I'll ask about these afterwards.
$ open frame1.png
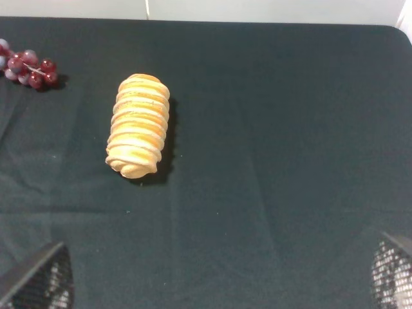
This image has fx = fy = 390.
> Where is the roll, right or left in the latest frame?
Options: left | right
left
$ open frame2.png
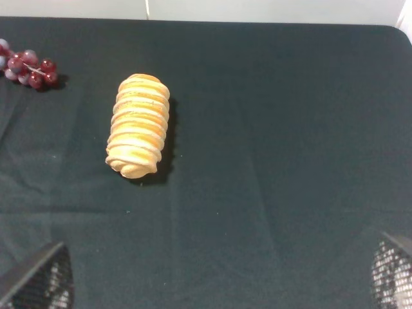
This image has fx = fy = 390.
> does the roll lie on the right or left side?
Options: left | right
left
